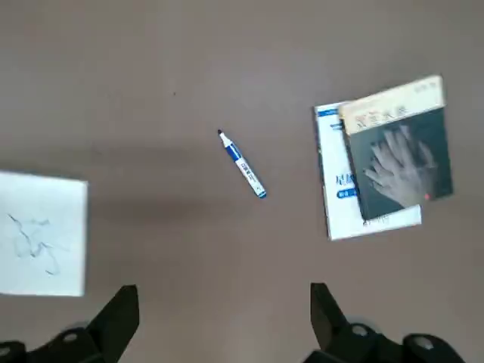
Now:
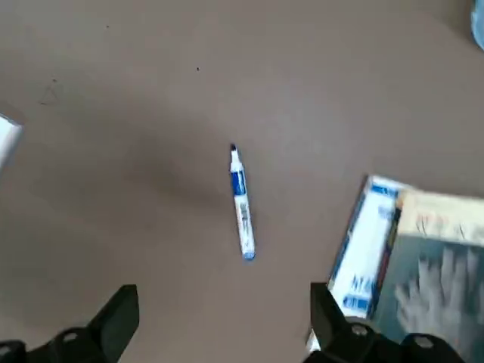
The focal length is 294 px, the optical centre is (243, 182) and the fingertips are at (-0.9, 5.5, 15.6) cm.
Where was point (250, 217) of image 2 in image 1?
[251, 170]
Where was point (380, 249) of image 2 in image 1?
[344, 151]
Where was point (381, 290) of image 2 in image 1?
[357, 178]
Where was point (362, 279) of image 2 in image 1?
[342, 176]
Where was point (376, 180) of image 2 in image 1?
[319, 108]
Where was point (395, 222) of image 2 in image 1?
[344, 129]
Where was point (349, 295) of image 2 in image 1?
[339, 190]
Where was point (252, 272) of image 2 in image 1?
[269, 204]
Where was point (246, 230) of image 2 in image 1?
[253, 179]
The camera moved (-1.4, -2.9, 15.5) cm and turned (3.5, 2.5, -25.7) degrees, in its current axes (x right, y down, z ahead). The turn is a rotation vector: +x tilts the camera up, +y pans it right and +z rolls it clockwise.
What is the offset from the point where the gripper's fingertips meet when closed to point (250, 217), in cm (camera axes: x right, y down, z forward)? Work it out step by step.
Same point in image 1: (251, 170)
Lens distortion: small
With the camera's turn undone = (251, 170) rotated by (-3.5, -2.5, 25.7) degrees = (239, 189)
Parallax in y = 189 - 217 = -28 px
Pixels from centre = 189 - 182 = 7 px
Depth = (focal length · move down - pixels from centre · move ahead) / parallax = (294 · (-2.9) - 7 · 15.5) / (-28) = (-852.6 - 108.5) / (-28) = -961.1 / (-28) = 34.3 cm
Right of the camera = (x - centre x) · depth / focal length = (250 - 243) · 34.3 / 294 = 0.8 cm
Down from the camera = (y - centre y) · depth / focal length = (217 - 182) · 34.3 / 294 = 4.1 cm
From the fingertips = (right, down, depth) - fingertips = (0.8, 4.1, 34.3) - (-0.9, 5.5, 15.6) = (1.7, -1.4, 18.7) cm
Would the fingertips close on that exact spot? no
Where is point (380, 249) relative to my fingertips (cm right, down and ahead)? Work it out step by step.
Same point in image 1: (344, 151)
Lens distortion: small
With the camera's turn undone = (344, 151) rotated by (-3.5, -2.5, 25.7) degrees = (330, 212)
Parallax in x = 330 - 380 = -50 px
Pixels from centre = 330 - 243 = 87 px
Depth = (focal length · move right - pixels from centre · move ahead) / parallax = (294 · (-1.4) - 87 · 15.5) / (-50) = (-411.6 - 1348.5) / (-50) = -1760.1 / (-50) = 35.2 cm
Right of the camera ≈ 16.6 cm
Down from the camera ≈ 8.1 cm
From the fingertips = (right, down, depth) - fingertips = (16.6, 8.1, 35.2) - (-0.9, 5.5, 15.6) = (17.5, 2.6, 19.6) cm
Would the fingertips close on that exact spot? no
